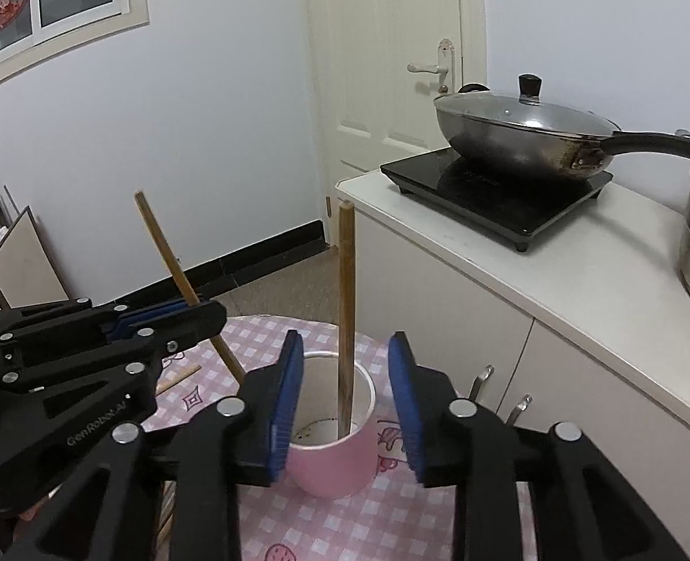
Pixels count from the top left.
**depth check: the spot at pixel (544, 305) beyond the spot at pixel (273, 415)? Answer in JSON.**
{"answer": true}

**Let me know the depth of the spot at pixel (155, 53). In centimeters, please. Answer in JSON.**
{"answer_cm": 107.2}

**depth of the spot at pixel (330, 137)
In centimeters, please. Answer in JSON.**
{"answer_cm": 151.7}

